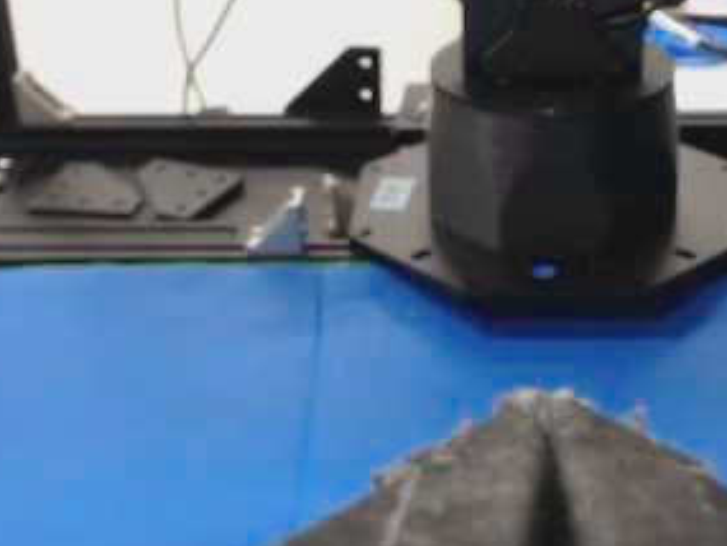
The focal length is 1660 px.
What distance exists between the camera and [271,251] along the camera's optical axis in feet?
2.676

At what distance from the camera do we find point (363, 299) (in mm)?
771

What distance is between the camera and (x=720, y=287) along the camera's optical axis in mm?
768

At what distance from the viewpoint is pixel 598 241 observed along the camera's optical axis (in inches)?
28.83

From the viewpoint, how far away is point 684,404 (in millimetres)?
681

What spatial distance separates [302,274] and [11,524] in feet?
0.710

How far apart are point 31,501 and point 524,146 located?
250mm

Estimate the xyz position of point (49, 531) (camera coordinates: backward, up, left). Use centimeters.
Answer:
(-63.1, -9.7, 11.7)

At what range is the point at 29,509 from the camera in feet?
2.117

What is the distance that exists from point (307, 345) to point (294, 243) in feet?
0.283

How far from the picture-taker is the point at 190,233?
84.4cm

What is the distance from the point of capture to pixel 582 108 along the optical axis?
701mm

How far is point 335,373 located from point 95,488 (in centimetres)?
11.8

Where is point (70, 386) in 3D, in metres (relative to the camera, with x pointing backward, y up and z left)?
(-0.723, -0.049, 0.125)

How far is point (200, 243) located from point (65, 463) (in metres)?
0.189

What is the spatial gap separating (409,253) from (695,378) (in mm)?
146

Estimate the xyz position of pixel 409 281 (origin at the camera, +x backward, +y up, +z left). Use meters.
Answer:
(-0.778, -0.004, -0.021)

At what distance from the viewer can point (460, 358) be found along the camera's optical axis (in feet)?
2.364
